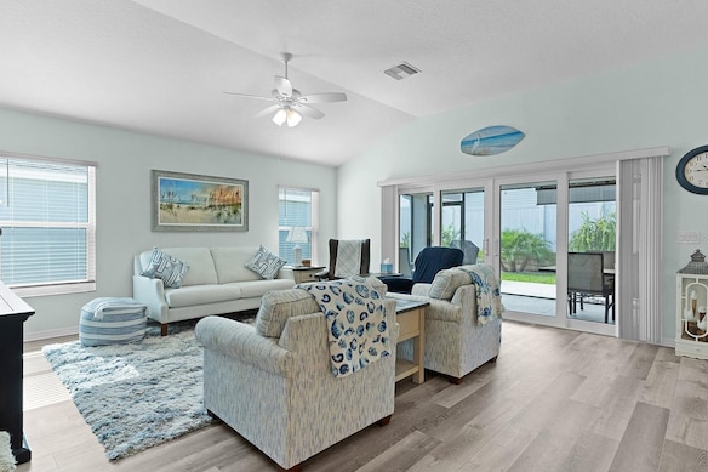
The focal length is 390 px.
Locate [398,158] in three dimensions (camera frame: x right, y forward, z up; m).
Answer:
(0.73, 6.40, 1.28)

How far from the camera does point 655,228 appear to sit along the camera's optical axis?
405 cm

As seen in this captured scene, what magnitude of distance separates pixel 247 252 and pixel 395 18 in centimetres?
381

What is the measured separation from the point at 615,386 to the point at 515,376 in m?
0.71

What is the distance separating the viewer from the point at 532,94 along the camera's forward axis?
4.90 meters

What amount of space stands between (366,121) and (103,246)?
3912mm

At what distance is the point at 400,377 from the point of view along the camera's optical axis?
113 inches

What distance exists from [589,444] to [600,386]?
1.00m

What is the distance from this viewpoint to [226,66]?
4005 mm

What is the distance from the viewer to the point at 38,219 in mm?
4314

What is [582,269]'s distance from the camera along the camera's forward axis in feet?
15.4

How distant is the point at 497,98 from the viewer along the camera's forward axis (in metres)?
5.19

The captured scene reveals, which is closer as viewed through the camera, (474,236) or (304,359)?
(304,359)

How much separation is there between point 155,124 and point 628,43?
17.3 feet

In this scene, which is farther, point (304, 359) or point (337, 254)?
point (337, 254)

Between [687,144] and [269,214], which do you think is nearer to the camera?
[687,144]

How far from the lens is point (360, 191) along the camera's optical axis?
705cm

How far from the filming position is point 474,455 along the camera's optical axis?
205 centimetres

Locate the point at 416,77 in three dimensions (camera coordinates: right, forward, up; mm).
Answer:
(725, 4494, 1841)

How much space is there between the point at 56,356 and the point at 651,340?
592 centimetres

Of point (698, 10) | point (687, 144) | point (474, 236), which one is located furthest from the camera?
point (474, 236)

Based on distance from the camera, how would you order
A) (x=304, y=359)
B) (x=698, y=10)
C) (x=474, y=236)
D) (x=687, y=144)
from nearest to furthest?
(x=304, y=359) → (x=698, y=10) → (x=687, y=144) → (x=474, y=236)

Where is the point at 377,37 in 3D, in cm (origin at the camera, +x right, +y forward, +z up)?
(22, 357, 183)
